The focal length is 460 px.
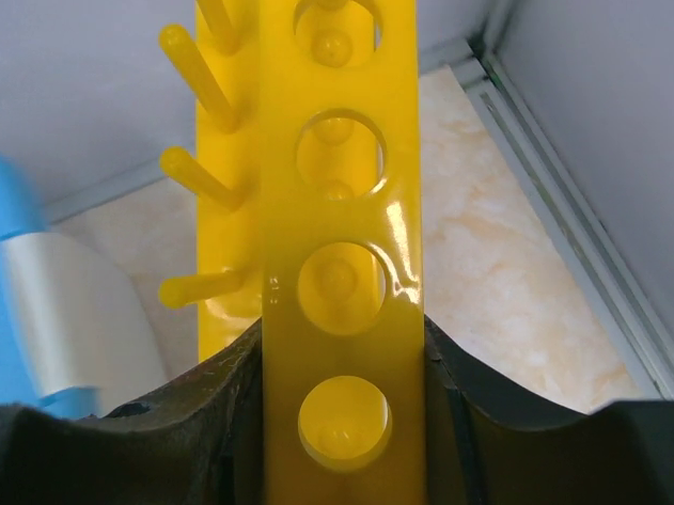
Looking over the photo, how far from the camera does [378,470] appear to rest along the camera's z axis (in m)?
0.105

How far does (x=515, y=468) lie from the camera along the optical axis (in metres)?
0.052

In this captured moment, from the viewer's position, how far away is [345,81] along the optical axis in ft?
0.365

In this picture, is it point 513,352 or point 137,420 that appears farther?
point 513,352

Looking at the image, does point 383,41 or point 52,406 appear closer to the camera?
point 383,41

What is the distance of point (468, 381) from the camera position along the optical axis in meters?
0.086

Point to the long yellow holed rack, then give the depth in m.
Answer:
(341, 242), 0.110 m

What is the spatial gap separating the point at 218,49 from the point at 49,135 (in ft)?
0.889

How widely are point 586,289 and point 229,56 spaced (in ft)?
1.177

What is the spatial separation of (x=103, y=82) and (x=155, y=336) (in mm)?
208

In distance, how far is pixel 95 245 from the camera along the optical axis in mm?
431

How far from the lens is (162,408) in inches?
2.90

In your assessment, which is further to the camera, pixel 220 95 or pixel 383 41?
pixel 220 95

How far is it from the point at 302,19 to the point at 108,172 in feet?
1.273

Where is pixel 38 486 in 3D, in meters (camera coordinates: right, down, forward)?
(-0.024, 0.019, 0.038)

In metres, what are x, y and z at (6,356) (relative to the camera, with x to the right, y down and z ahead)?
(-0.155, 0.049, 0.223)

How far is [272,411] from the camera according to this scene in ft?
0.352

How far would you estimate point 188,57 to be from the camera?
0.491ft
